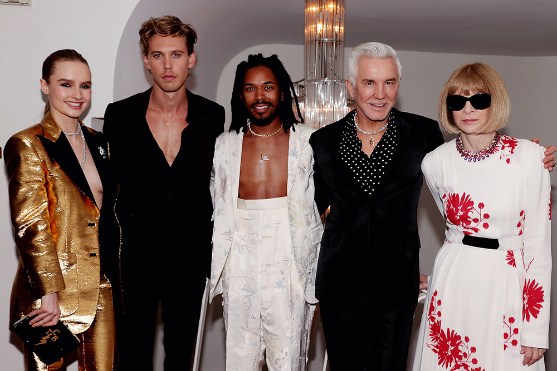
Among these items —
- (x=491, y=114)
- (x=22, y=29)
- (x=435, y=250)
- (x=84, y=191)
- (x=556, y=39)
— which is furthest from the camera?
(x=435, y=250)

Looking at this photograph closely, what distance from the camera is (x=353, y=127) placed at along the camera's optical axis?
8.20ft

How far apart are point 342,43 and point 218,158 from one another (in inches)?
57.1

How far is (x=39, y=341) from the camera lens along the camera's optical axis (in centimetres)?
219

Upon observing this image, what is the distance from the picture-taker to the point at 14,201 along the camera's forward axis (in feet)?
7.11

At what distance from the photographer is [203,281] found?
2652 mm

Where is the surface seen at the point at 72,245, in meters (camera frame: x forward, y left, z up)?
(2.30, 1.05, -0.30)

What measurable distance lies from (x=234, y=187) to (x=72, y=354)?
1684 millimetres

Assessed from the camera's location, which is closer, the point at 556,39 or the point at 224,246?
the point at 224,246

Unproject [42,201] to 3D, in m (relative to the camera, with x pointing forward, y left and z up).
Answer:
(2.18, 1.15, -0.08)

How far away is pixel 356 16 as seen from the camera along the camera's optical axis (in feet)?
13.6

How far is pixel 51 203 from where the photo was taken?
7.40ft

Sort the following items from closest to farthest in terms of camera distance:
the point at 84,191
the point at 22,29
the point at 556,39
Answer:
the point at 84,191 < the point at 22,29 < the point at 556,39

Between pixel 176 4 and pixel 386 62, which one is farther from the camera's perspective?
pixel 176 4

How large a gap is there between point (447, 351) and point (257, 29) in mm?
3600

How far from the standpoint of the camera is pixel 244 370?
8.35 ft

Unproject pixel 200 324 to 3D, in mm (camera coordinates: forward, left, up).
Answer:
(2670, 461, -825)

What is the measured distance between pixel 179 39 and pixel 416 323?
176 inches

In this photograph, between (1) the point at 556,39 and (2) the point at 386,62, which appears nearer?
(2) the point at 386,62

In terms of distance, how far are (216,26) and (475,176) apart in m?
2.91

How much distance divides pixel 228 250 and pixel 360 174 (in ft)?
2.77

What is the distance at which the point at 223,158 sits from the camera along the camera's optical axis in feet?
8.59

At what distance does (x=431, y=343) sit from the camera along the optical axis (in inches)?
82.4
